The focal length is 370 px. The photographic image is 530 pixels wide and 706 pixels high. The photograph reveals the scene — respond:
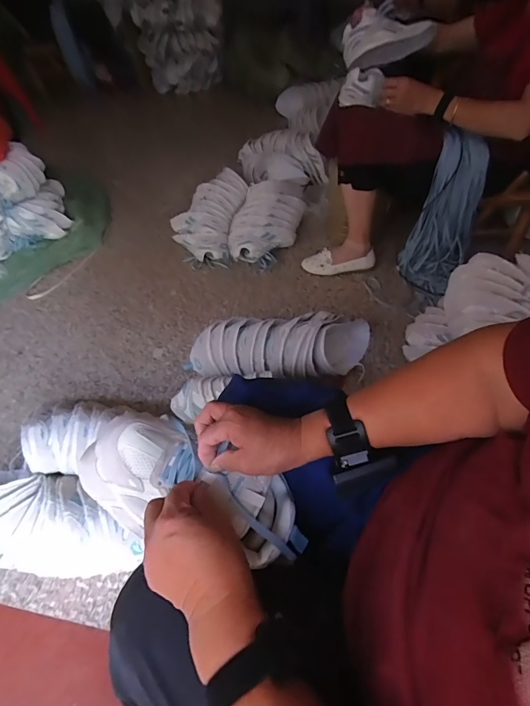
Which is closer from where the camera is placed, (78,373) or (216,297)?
(78,373)

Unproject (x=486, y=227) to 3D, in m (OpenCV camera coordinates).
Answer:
(0.677, -0.383, 1.101)

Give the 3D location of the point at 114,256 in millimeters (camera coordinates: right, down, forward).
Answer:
(-544, -353, 1388)

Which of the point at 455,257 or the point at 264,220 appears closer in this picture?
the point at 455,257

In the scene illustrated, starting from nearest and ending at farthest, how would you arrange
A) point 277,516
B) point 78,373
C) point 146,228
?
point 277,516, point 78,373, point 146,228

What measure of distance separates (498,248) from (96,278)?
4.318 ft

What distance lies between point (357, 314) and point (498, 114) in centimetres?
56.6

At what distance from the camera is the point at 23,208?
1331 millimetres

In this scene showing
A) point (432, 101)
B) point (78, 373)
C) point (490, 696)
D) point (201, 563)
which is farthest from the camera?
point (78, 373)

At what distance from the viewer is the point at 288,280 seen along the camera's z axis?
1.23 metres

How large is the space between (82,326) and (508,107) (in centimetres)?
124.5

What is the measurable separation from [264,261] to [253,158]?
523mm

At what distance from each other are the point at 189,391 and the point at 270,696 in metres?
0.64

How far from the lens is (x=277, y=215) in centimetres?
127.9

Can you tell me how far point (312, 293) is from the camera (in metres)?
1.17

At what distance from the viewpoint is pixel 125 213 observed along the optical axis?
1.54 metres

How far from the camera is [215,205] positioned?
1298mm

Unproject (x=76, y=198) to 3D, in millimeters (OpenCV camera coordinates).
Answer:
(-806, -664, 1636)

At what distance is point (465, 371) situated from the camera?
31.0 cm

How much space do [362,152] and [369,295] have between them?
402mm

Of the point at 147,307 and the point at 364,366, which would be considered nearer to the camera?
the point at 364,366

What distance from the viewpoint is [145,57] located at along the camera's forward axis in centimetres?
227.0

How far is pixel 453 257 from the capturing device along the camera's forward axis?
3.624 ft
